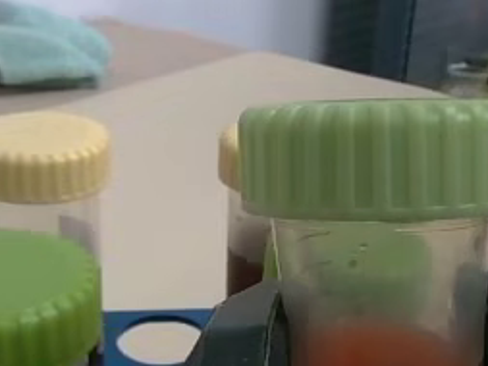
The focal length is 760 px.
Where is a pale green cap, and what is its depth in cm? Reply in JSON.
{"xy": [357, 158], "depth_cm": 7.6}
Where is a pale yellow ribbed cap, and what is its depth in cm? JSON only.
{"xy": [27, 158], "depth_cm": 16.9}
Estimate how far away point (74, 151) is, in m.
0.18
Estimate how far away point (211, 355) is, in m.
0.08
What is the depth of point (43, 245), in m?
0.13
